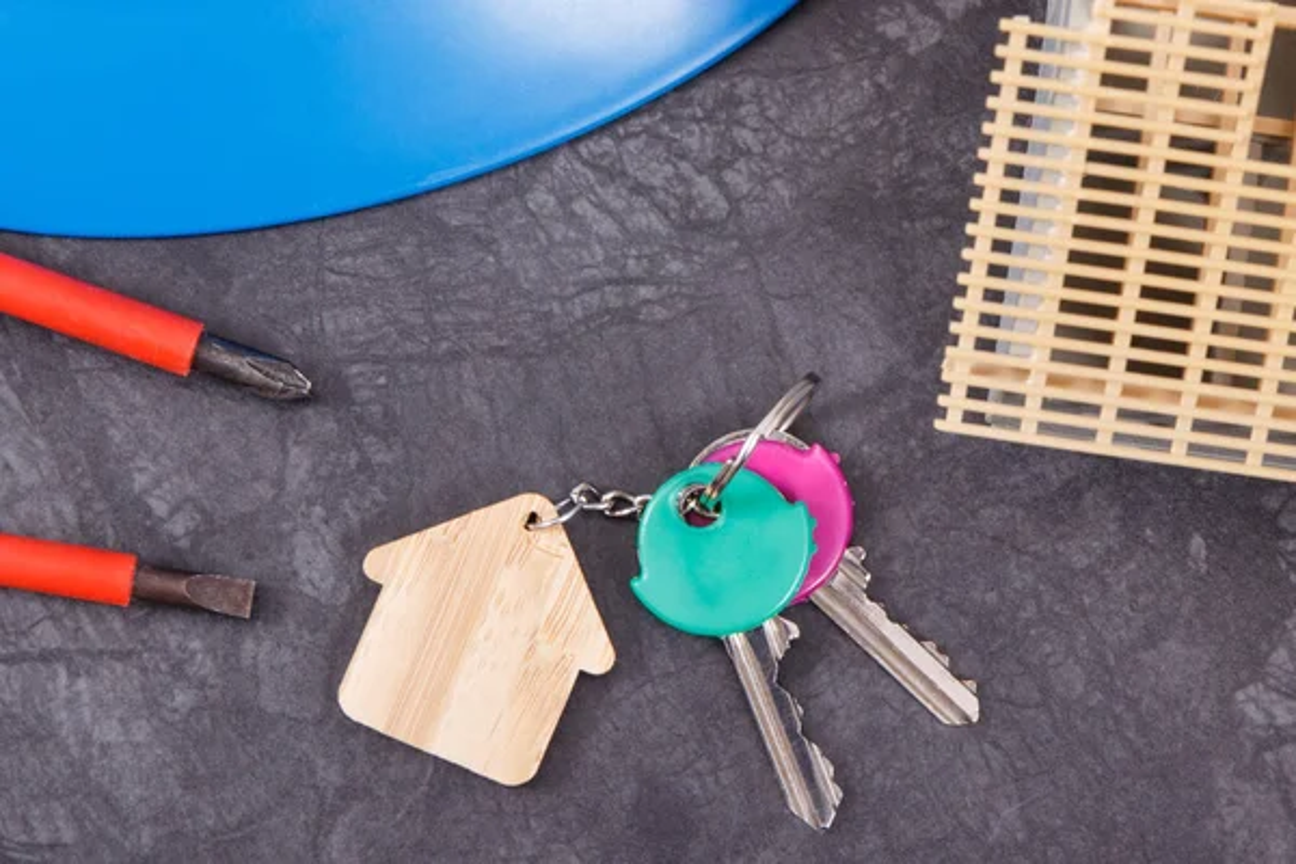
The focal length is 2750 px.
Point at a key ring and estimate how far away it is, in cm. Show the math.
Position in the image: (752, 439)
Opposite edges: (685, 513), (817, 376)
Span in the image = sqrt((817 - 685)^2 + (513 - 376)^2) = 190 px
Actual span: about 2.8 cm
Distance from the camera = focal length * actual span / span in the image = 2750 * 2.8 / 190 = 40.5 cm
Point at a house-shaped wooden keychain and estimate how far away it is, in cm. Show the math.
Position in the image: (476, 640)
Opposite edges: (426, 750), (543, 497)
Span in the image = sqrt((543 - 426)^2 + (750 - 497)^2) = 279 px
Actual span: about 4.1 cm
Distance from the camera = focal length * actual span / span in the image = 2750 * 4.1 / 279 = 40.4 cm
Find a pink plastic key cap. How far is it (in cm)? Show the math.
Position in the image: (808, 489)
Opposite edges: (772, 441), (841, 560)
Span in the image = sqrt((841 - 772)^2 + (560 - 441)^2) = 138 px
Actual span: about 2.0 cm
Distance from the camera = focal length * actual span / span in the image = 2750 * 2.0 / 138 = 39.9 cm
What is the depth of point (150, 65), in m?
0.409
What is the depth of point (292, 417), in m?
0.416
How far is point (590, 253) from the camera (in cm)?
41.5
